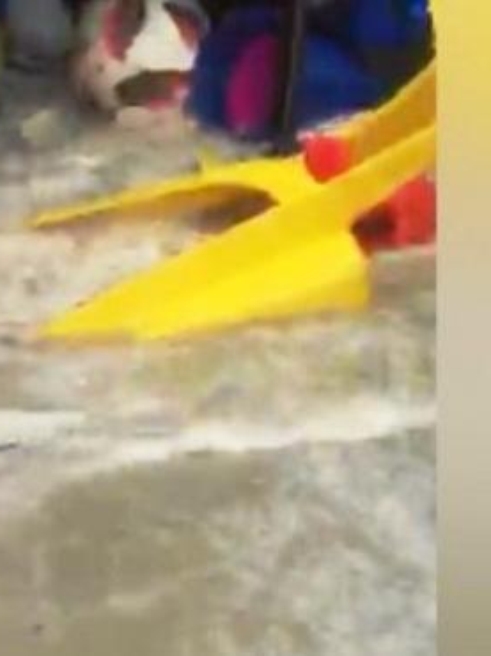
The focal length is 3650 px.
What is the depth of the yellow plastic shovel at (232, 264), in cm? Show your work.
Endpoints: (41, 332), (432, 182)
True size ≈ 33.0 cm
Size in pixels = √((432 − 41)² + (332 − 182)²) = 419 px
Depth = focal length × true size / size in pixels = 3650 × 33.0 / 419 = 287.5 cm
